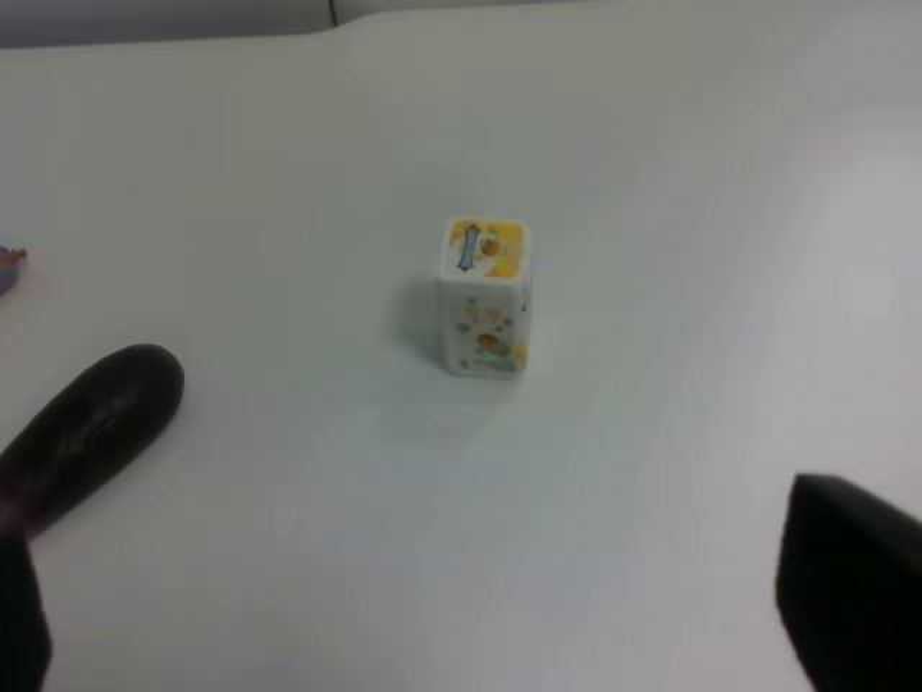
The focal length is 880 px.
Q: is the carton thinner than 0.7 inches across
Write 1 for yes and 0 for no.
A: 0
